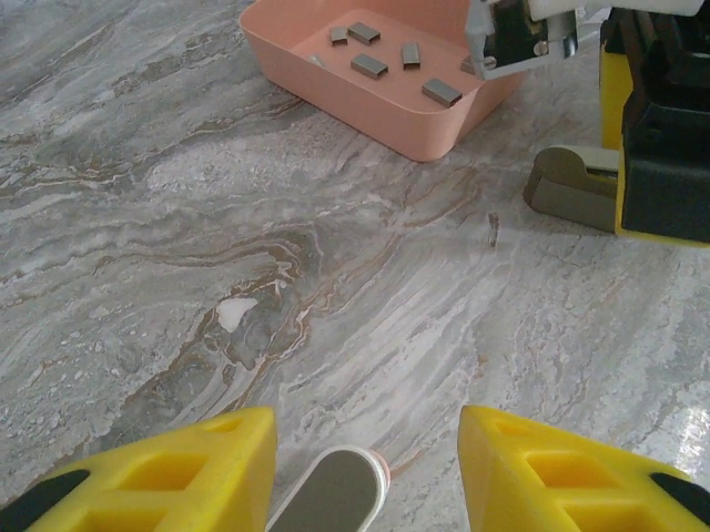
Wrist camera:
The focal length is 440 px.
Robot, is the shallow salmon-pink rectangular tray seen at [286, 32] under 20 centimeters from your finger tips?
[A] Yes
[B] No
B
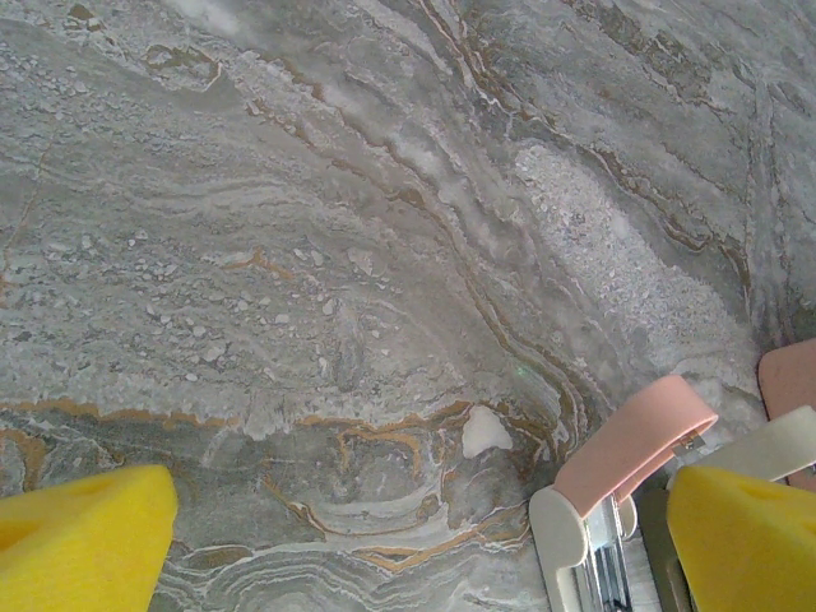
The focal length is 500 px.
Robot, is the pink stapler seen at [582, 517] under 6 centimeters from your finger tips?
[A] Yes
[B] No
B
